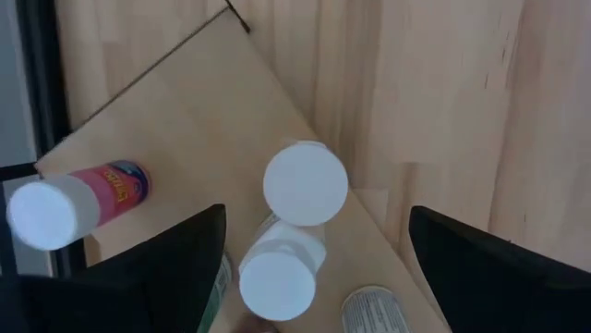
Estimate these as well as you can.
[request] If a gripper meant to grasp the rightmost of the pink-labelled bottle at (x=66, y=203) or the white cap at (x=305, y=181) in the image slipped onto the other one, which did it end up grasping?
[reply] the pink-labelled bottle
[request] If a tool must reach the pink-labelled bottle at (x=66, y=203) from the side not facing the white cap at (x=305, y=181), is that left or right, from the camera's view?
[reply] left
